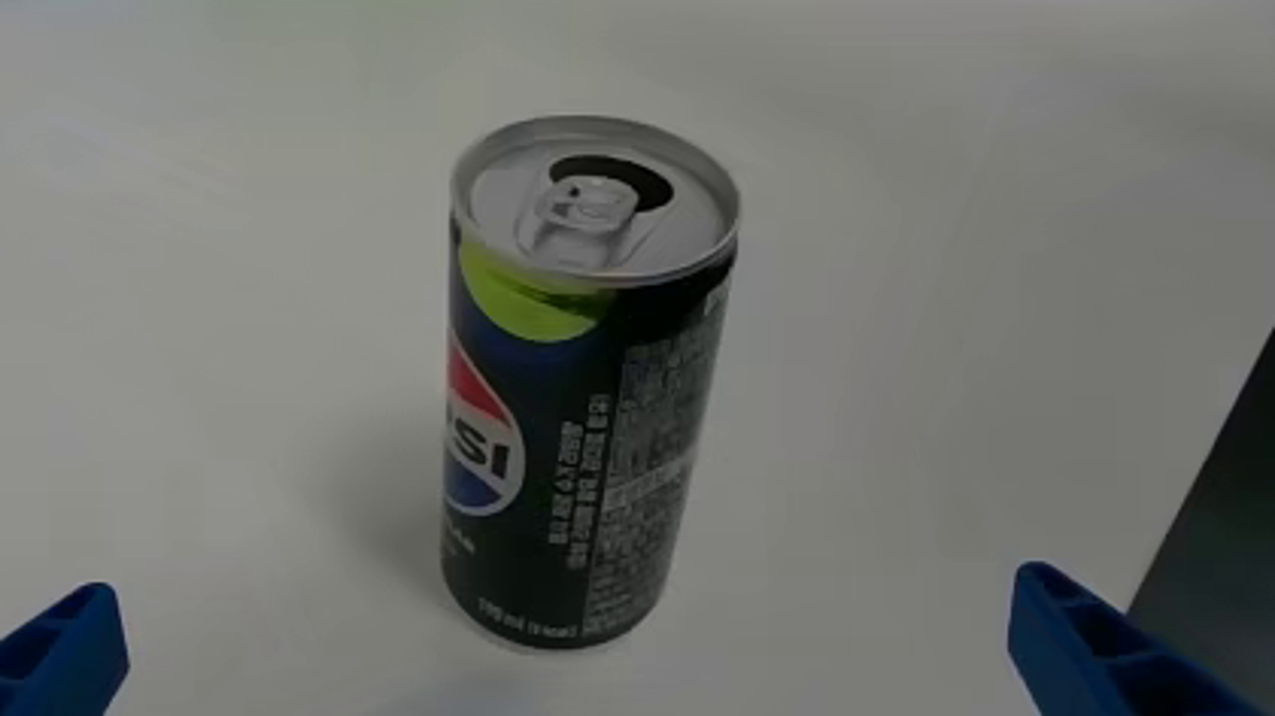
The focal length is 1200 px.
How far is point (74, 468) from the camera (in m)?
0.284
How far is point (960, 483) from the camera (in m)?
0.304
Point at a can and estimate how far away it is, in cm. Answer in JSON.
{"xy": [584, 298], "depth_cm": 19.7}
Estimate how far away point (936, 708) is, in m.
0.251
